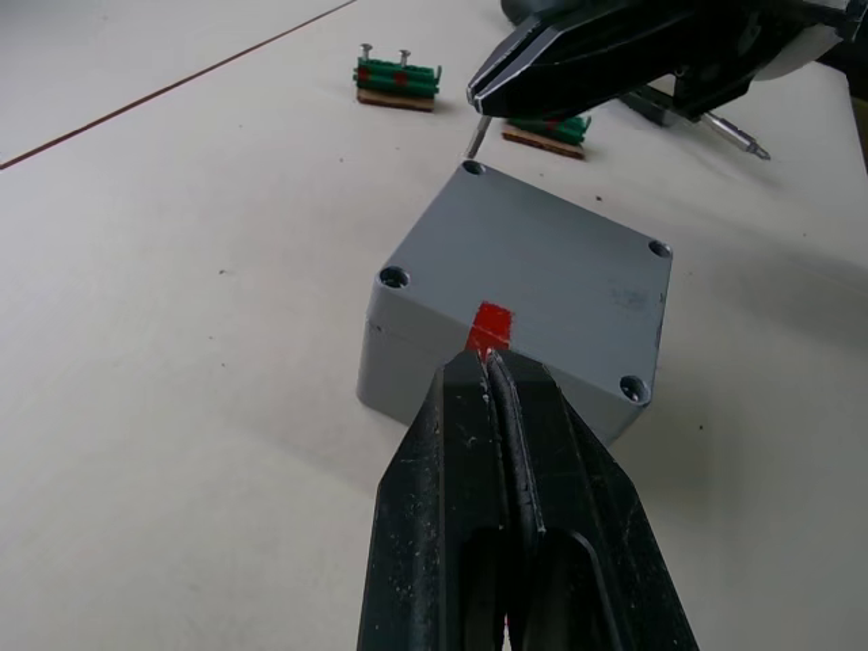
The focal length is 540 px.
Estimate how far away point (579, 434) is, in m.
0.071
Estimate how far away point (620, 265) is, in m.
0.153
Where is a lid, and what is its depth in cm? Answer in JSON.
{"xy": [549, 278], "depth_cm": 15.3}
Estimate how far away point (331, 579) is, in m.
0.141
